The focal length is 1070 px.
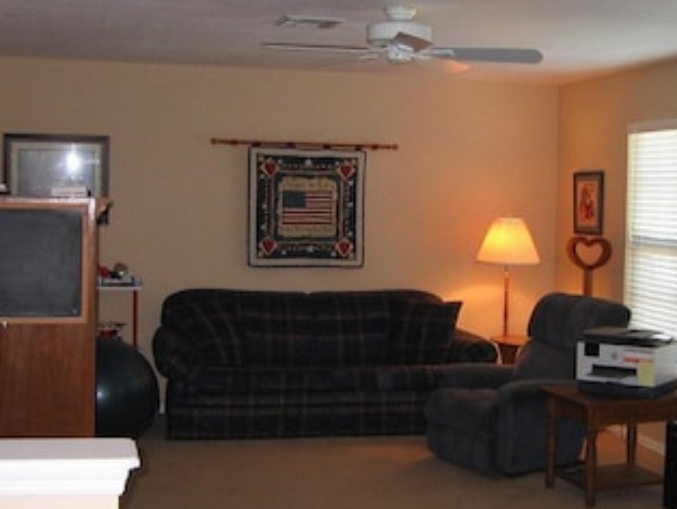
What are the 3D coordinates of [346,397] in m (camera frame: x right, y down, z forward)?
(0.05, 0.92, 6.88)

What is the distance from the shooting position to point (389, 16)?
4818mm

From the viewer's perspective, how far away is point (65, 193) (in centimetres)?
384

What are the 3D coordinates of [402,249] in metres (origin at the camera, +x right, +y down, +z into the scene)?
(0.47, -0.04, 7.81)

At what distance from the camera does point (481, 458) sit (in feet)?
19.3

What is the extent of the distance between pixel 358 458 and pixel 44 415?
301cm

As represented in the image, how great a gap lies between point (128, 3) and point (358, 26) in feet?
3.72

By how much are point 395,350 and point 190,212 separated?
5.57ft

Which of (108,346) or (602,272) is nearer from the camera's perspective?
(108,346)

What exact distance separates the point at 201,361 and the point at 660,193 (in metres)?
3.08

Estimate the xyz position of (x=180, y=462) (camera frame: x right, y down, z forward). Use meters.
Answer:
(-0.90, 1.18, 6.17)

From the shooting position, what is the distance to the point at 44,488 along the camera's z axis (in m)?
1.95

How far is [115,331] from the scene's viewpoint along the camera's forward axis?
22.9 ft

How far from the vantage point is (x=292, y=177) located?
7547 mm

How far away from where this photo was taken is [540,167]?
801 centimetres

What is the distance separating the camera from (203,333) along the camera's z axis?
7.05 m

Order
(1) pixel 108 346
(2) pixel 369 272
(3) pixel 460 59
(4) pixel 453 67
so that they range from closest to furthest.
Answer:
(3) pixel 460 59
(1) pixel 108 346
(4) pixel 453 67
(2) pixel 369 272

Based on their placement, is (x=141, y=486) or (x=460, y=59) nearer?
(x=460, y=59)

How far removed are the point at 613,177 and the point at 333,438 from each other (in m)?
2.57

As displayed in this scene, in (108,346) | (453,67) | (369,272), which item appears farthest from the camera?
(369,272)

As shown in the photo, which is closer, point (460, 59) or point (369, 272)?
point (460, 59)

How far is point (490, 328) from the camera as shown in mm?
8025

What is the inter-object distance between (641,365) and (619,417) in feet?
0.98
